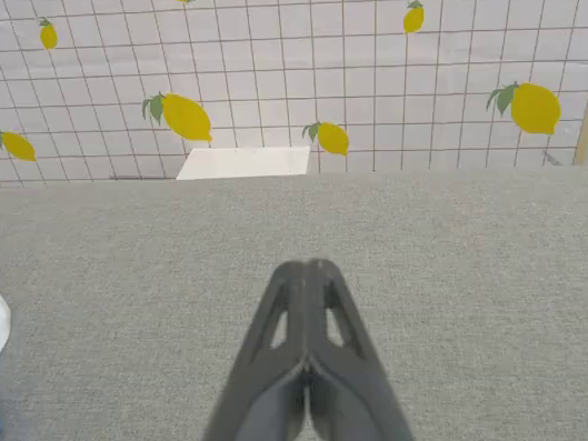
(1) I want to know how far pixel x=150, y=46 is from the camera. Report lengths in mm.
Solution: Somewhere near 909 mm.
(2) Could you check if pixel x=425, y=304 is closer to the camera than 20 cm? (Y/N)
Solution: N
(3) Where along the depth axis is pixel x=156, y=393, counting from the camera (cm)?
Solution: Approximately 26.8 cm.
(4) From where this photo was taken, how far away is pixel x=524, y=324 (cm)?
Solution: It's roughly 28.9 cm from the lens.
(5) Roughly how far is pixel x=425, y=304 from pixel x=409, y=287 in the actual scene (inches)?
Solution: About 0.6 in.
